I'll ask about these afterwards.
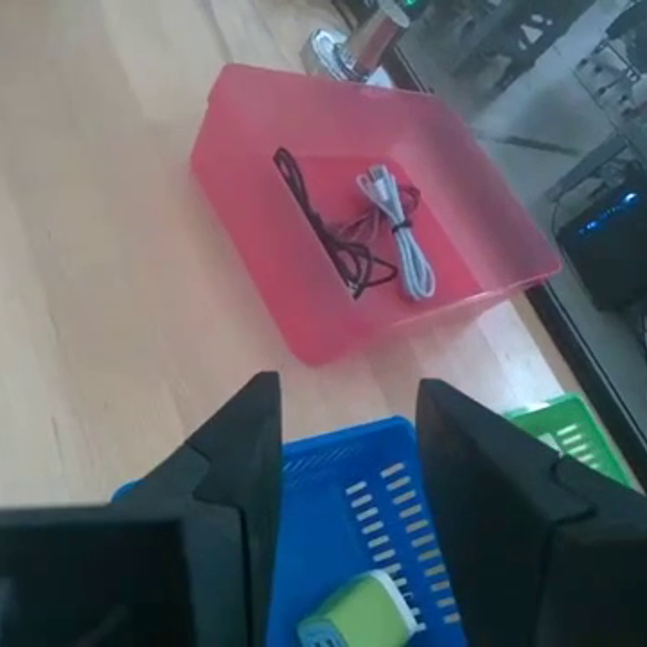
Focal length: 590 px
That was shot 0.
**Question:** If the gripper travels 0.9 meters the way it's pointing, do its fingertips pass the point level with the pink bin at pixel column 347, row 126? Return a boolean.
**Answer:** true

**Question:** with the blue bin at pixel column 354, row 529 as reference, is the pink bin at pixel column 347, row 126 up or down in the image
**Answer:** up

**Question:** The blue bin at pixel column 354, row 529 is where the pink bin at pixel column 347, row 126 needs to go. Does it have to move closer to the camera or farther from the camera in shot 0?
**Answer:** closer

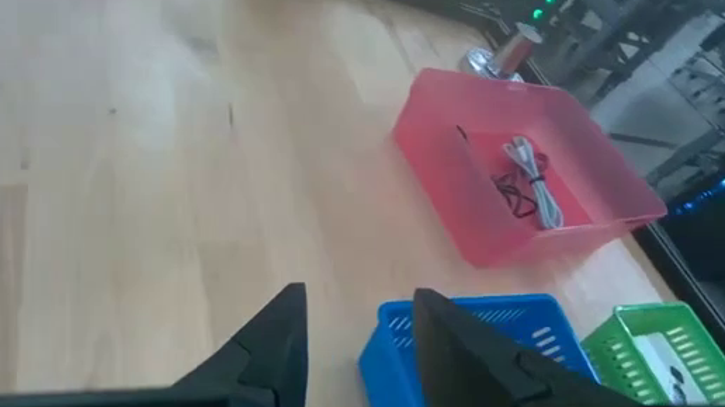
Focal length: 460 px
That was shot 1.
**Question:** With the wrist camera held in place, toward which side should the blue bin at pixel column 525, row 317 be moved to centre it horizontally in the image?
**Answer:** left

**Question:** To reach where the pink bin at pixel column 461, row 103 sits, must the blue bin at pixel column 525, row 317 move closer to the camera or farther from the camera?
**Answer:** farther

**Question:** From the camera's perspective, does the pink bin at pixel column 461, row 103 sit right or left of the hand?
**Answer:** right

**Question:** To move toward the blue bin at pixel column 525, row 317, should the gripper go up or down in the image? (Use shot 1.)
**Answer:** down

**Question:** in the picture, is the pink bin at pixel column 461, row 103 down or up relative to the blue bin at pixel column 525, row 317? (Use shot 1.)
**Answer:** up

